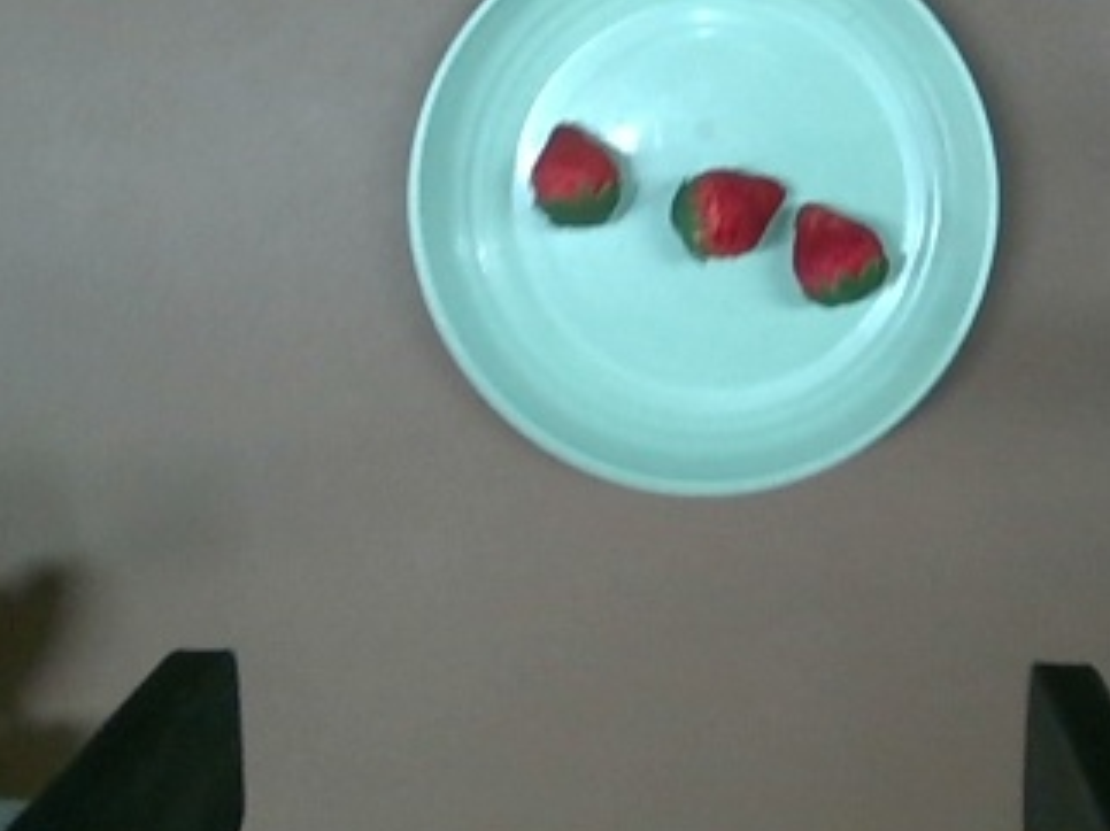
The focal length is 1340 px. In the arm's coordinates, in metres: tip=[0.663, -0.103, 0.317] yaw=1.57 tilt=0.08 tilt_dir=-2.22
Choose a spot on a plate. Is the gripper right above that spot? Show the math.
Plate: at (704, 391)
Going straight down, the gripper lands at: (752, 373)
Error right in the image ~ -0.017 m
Error up in the image ~ -0.006 m
Image right, in the arm's axes = (cos(yaw), sin(yaw)) = (cos(1.57), sin(1.57)) = (0.001, 1.000)
Image up, in the arm's axes = (-sin(yaw), cos(yaw)) = (-1.000, 0.001)
Move = error right * image right + error up * image up = -0.017 * (0.001, 1.000) + (-0.006) * (-1.000, 0.001) = (0.006, -0.017) m
Target = tip + move = (0.663, -0.103) + (0.006, -0.017) = (0.669, -0.120) m
Length of the move = sqrt(0.006**2 + (-0.017)**2) = 0.018 m
Lined up (within 0.02 m)? 0.018 < 0.02, so yes
